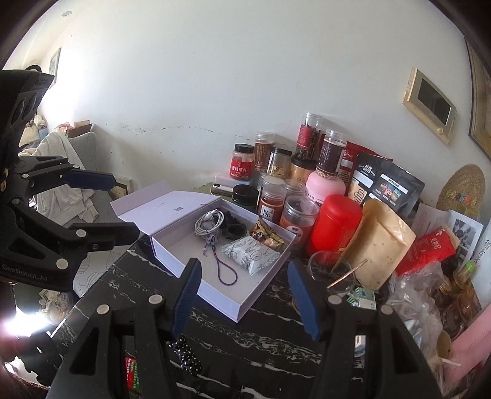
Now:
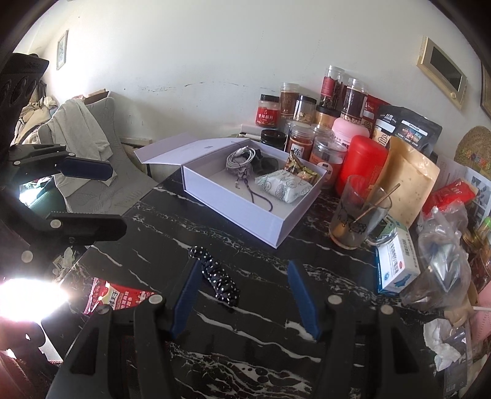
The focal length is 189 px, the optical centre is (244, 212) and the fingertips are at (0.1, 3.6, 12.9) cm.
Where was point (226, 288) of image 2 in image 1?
[188, 363]
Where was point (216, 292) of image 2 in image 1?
[181, 363]
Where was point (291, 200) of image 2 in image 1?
[256, 272]
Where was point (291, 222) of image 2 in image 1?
[253, 296]
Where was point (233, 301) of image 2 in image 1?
[194, 372]
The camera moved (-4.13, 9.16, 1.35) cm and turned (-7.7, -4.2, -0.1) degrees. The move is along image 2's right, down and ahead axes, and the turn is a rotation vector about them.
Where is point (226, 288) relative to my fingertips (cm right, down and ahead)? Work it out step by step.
Same point in image 1: (188, 363)
Lens distortion: too large to triangulate
Estimated depth ≈ 20.8 cm
Right of the camera ≈ -2.1 cm
Down from the camera ≈ 9.0 cm
Offset = (right, down, depth) - fingertips = (-2.1, 9.0, 20.8) - (0.1, 3.6, 12.9) = (-2.2, 5.4, 7.9) cm
Between the fingers? no
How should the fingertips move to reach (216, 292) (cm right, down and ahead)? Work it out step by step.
Same point in image 1: (181, 363)
Lens distortion: too large to triangulate
Estimated depth ≈ 21.8 cm
Right of the camera ≈ -3.4 cm
Down from the camera ≈ 10.0 cm
Offset = (right, down, depth) - fingertips = (-3.4, 10.0, 21.8) - (0.1, 3.6, 12.9) = (-3.5, 6.4, 8.9) cm
Between the fingers? no
